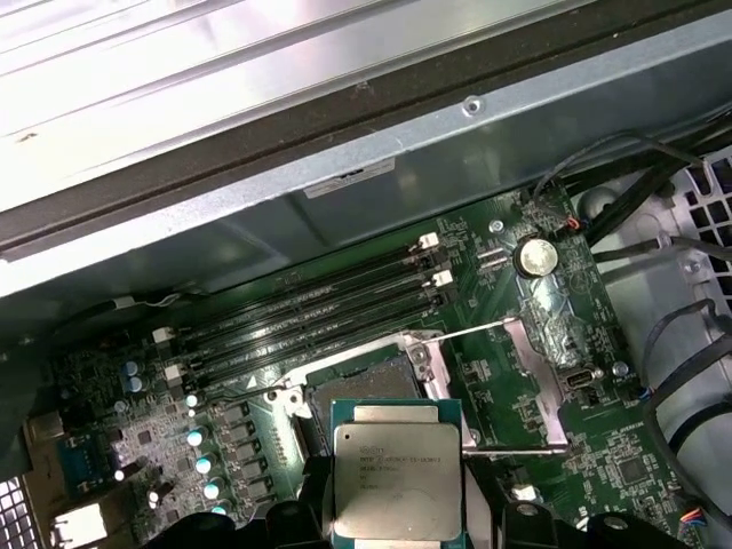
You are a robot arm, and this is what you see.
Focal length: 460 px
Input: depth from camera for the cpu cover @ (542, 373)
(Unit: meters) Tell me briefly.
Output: Close to 0.241 meters.
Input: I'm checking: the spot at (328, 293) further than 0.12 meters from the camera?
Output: Yes
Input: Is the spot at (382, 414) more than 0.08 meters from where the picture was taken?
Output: Yes
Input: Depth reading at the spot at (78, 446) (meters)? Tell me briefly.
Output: Roughly 0.244 meters.
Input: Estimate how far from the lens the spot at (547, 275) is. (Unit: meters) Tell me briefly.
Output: Maybe 0.246 meters.
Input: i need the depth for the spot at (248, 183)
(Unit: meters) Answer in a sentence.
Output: That's 0.103 meters.
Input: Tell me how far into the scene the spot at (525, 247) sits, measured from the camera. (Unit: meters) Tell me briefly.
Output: About 0.243 meters from the camera.
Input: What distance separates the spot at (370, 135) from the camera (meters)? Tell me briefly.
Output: Maybe 0.103 meters.
